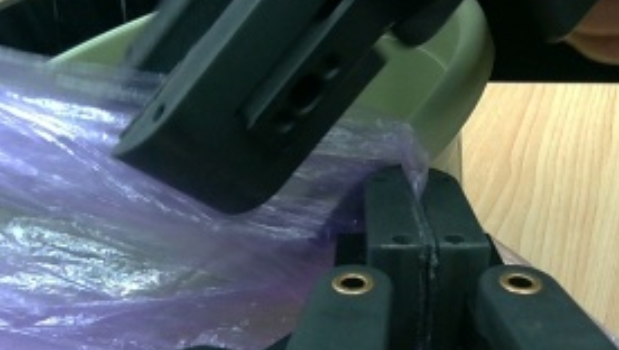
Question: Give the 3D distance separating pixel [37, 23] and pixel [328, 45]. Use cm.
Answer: 235.2

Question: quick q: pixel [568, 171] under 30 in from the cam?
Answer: Yes.

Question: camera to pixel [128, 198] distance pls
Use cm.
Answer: 16.0

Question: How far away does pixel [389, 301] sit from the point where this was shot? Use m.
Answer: 0.068

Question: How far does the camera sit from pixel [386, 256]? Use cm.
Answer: 8.0

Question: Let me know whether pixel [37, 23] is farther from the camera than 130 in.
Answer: No.

